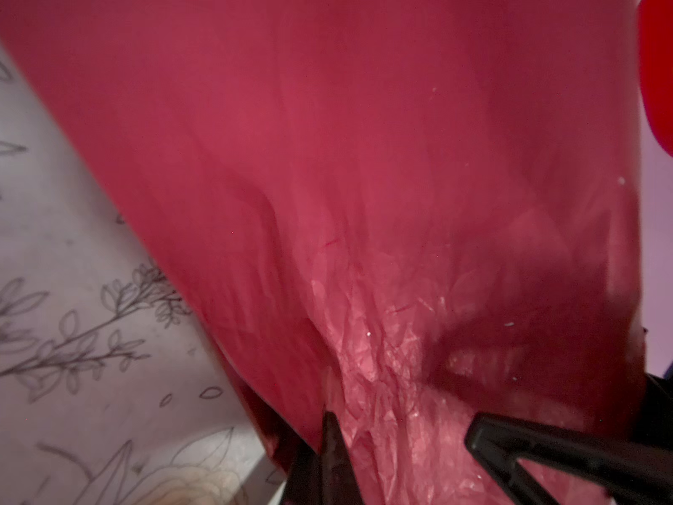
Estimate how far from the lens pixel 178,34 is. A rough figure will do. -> 7 cm.
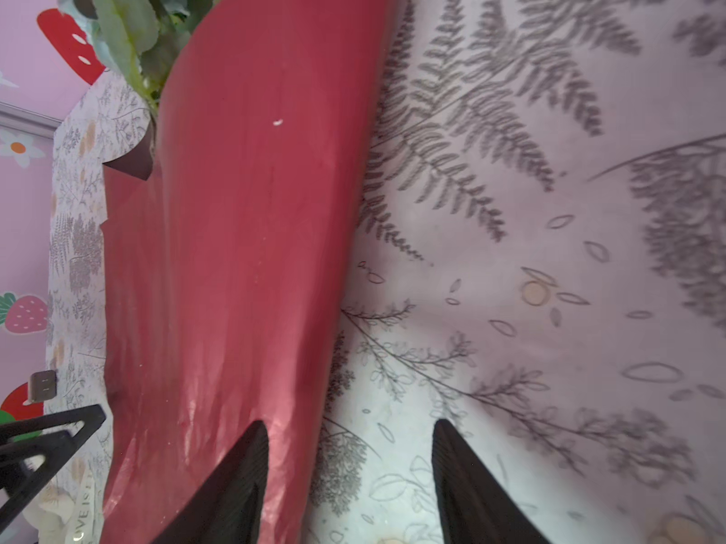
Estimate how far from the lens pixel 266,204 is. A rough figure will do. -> 12 cm.
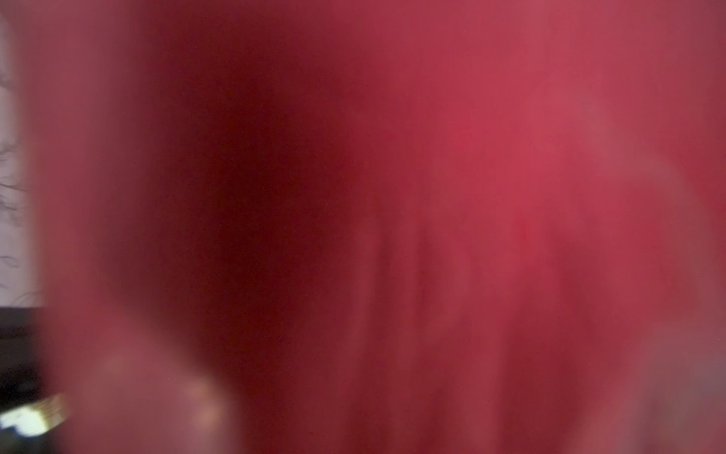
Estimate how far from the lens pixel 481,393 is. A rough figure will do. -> 10 cm.
